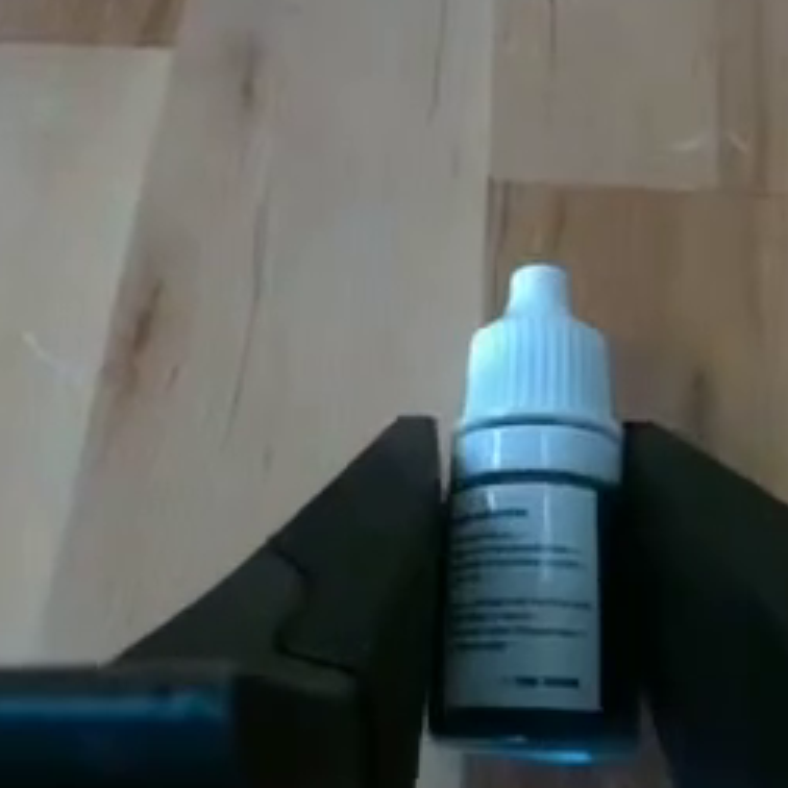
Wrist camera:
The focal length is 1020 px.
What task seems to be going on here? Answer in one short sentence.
The gripper seems to be picking up or holding a small bottle.
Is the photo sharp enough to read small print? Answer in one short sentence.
No, the image is soft and blurry, so small print can't be read.
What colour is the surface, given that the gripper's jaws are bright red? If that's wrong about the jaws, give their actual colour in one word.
Black
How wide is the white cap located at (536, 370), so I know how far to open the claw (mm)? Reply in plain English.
14 mm wide.
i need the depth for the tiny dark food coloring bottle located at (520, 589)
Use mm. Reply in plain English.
It's roughly 89 mm from the lens.
